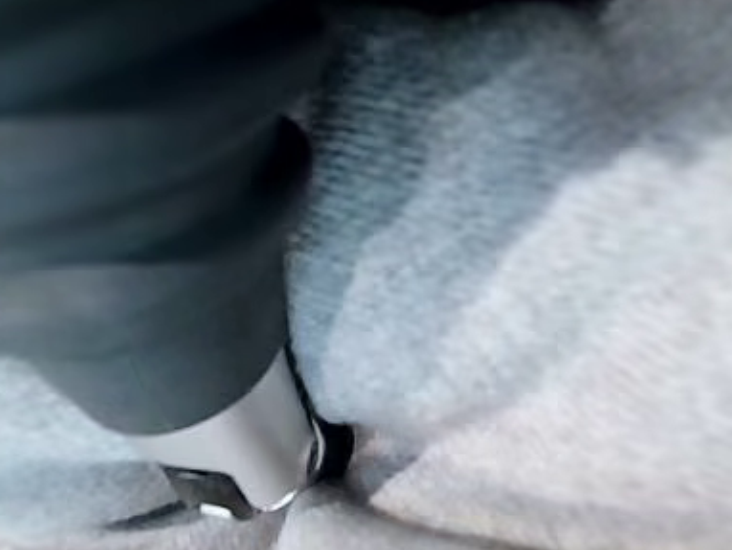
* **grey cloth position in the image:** 663,357
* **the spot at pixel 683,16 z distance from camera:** 6.3 cm
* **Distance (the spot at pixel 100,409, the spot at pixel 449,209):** 4.2 cm
